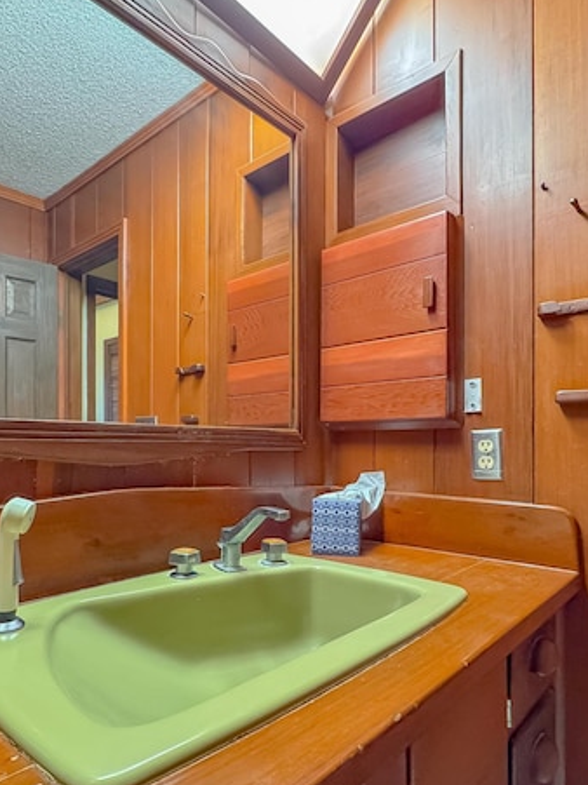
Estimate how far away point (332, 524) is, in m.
1.058
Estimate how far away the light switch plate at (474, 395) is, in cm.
106.8
